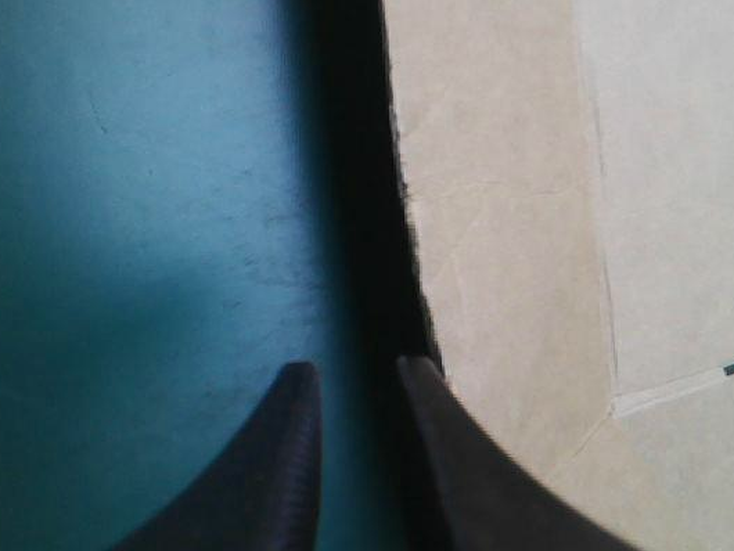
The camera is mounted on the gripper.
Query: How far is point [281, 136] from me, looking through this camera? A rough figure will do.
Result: 200 mm
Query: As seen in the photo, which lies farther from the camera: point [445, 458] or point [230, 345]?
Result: Point [230, 345]
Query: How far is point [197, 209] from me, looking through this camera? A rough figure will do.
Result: 191 mm
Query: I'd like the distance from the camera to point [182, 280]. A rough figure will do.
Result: 192 mm
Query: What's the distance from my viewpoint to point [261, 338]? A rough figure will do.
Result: 203 mm
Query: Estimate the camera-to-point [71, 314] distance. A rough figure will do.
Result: 180 mm
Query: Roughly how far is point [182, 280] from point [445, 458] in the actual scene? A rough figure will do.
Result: 124 mm
